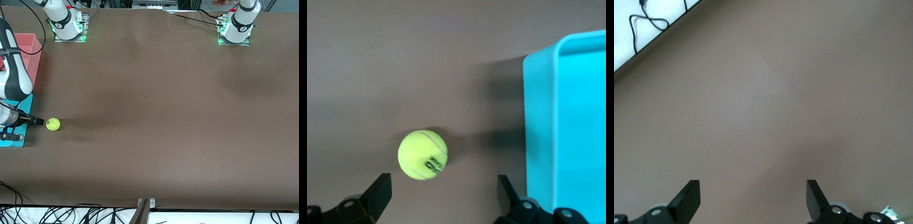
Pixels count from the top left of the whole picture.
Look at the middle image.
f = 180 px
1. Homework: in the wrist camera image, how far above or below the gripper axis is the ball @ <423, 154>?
up: 0.4 centimeters
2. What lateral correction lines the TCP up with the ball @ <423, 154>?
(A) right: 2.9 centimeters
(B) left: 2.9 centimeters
(B) left: 2.9 centimeters
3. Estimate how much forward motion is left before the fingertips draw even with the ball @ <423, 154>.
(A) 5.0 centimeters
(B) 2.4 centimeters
(A) 5.0 centimeters
